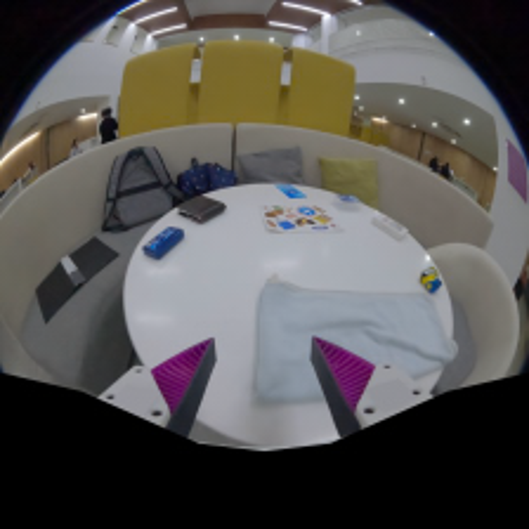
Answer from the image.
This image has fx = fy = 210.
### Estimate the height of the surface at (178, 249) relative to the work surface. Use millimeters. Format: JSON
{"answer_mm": 0}

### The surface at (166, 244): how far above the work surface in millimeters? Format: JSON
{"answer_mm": 16}

